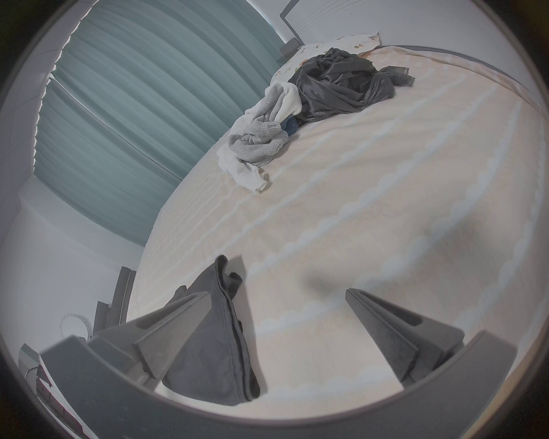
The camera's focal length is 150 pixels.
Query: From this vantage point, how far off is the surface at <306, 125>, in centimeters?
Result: Looks like 30.9 centimeters.
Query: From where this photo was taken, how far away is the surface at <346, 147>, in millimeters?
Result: That's 201 millimeters.
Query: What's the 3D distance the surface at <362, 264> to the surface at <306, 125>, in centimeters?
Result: Roughly 32.2 centimeters in a straight line.
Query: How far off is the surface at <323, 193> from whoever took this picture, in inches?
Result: Around 7.4 inches.
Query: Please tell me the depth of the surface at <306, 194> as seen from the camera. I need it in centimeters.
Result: I'd estimate 20.7 centimeters.
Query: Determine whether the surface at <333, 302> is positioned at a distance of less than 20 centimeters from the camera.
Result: Yes.
